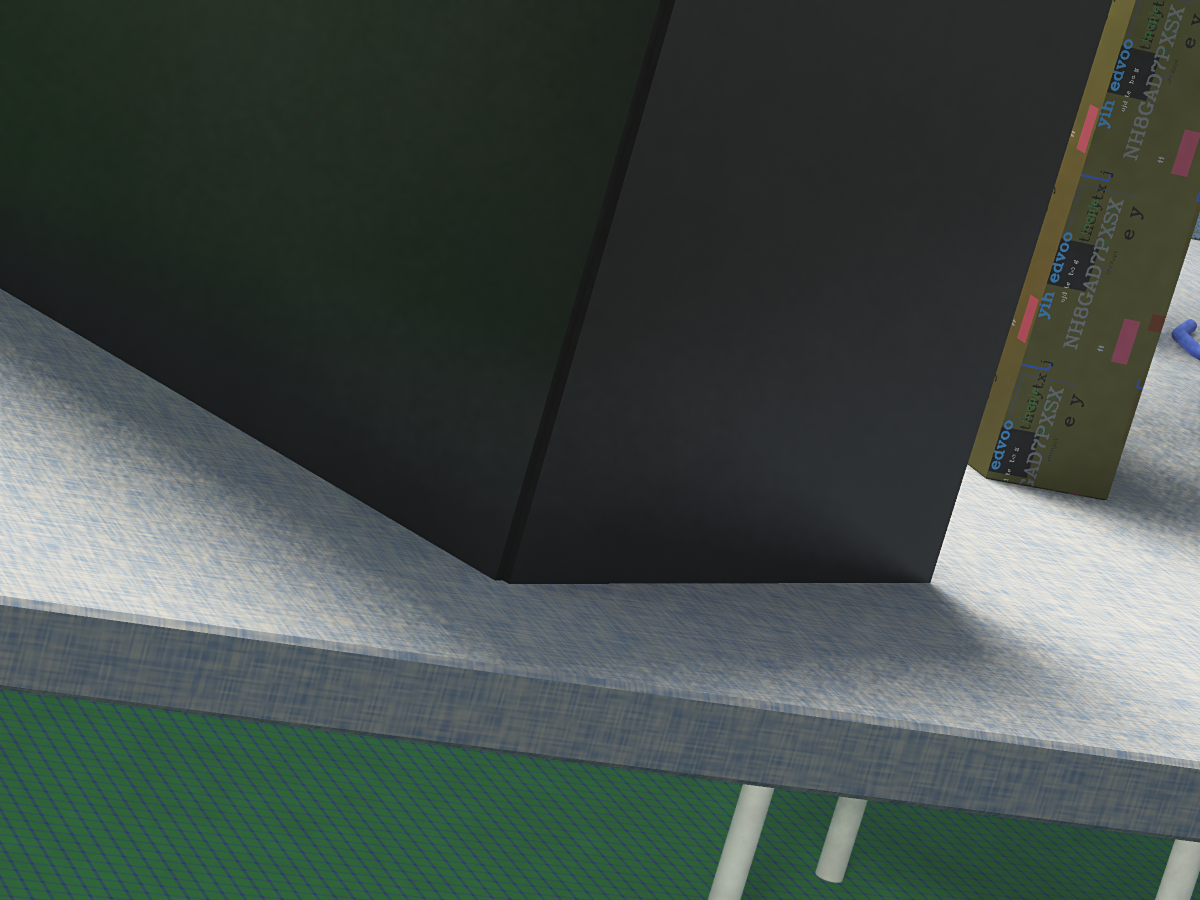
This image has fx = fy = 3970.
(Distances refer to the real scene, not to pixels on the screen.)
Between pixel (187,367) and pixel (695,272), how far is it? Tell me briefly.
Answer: I get 0.20 m.
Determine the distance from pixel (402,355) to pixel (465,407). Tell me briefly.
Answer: My estimate is 0.03 m.
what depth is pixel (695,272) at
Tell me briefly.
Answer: It's 1.25 m away.
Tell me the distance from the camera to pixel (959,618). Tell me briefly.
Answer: About 1.35 m.
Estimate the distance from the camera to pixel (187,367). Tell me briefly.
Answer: Looks like 1.35 m.
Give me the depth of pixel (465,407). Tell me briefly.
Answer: That's 1.25 m.
